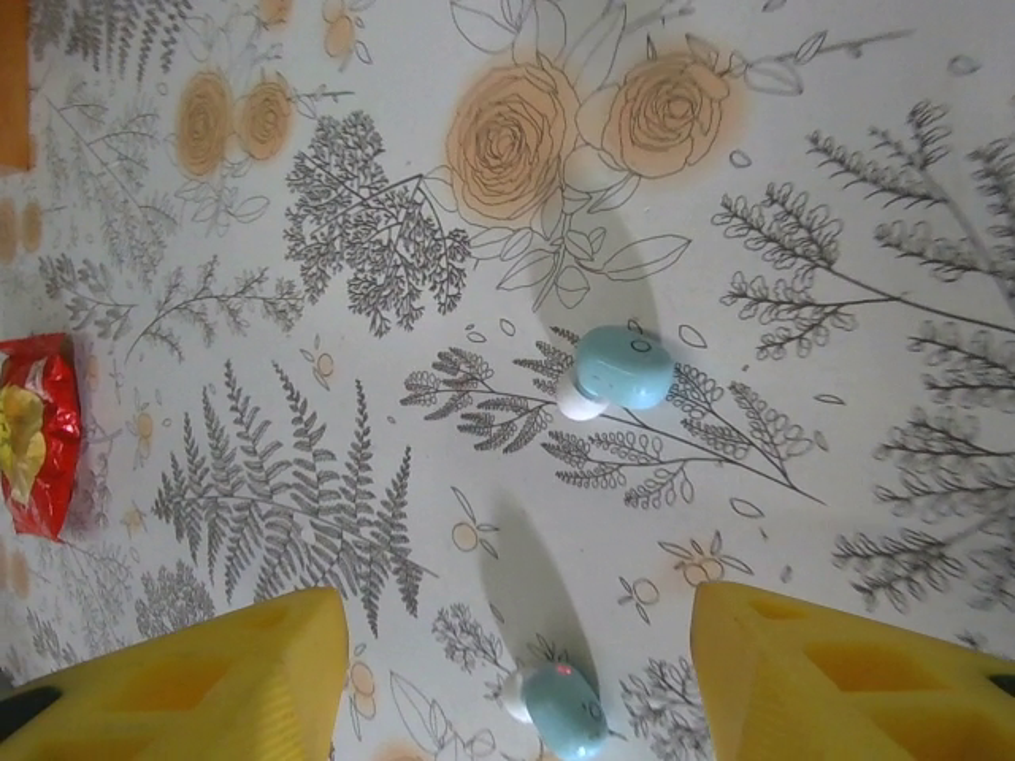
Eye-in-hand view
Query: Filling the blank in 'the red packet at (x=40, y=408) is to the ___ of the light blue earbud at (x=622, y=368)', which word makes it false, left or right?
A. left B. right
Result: B. right
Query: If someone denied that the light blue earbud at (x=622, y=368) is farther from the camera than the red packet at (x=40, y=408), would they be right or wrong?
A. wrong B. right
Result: B. right
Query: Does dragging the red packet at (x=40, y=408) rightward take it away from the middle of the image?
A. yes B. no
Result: B. no
